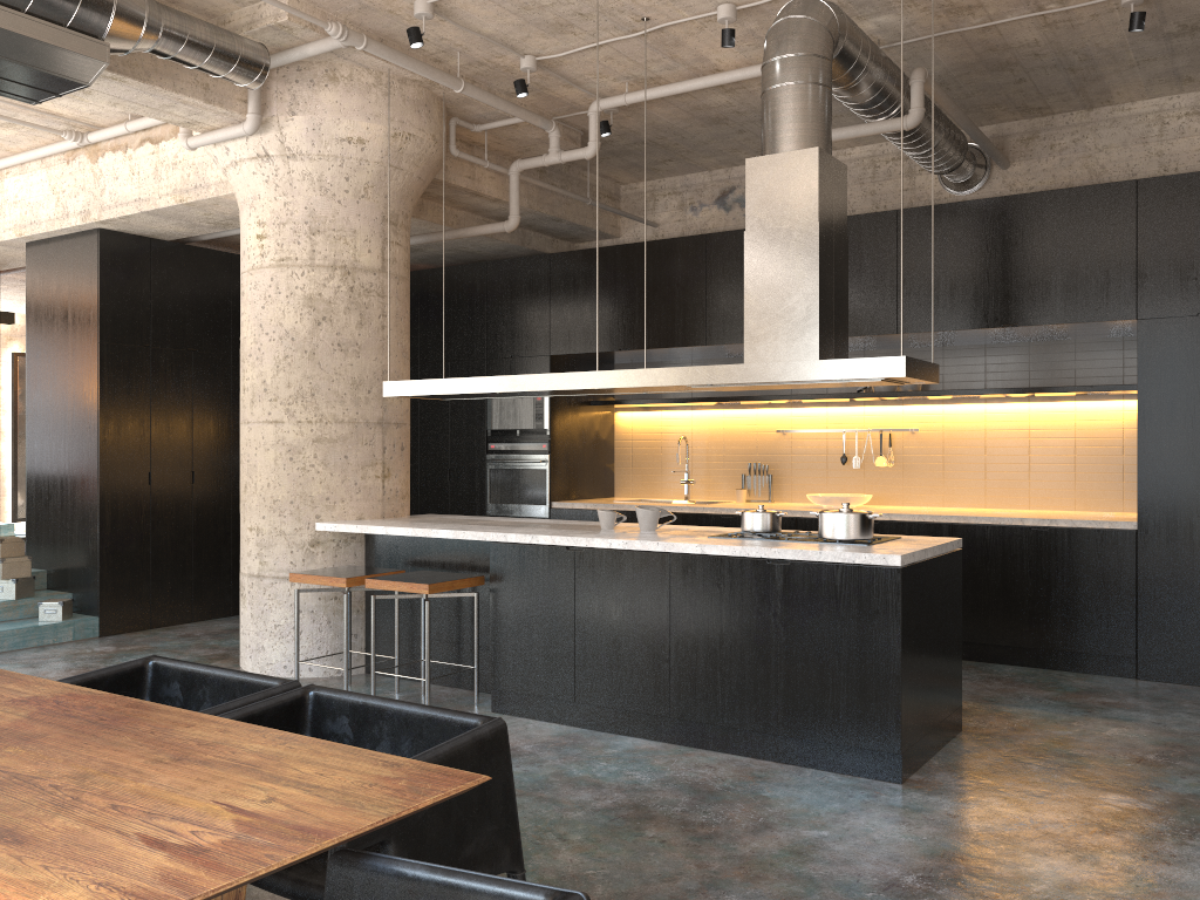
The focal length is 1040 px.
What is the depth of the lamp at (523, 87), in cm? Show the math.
Edges: (530, 54), (519, 98)
Actual size ≈ 27.6 cm
Size in pixels = √((530 - 519)² + (98 - 54)²) = 45 px
Depth = focal length · actual size / size in pixels = 1040 · 27.6 / 45 = 637.9 cm
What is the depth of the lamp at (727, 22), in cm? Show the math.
Edges: (726, 3), (726, 48)
Actual size ≈ 24.7 cm
Size in pixels = 48 - 3 = 45 px
Depth = focal length · actual size / size in pixels = 1040 · 24.7 / 45 = 570.8 cm
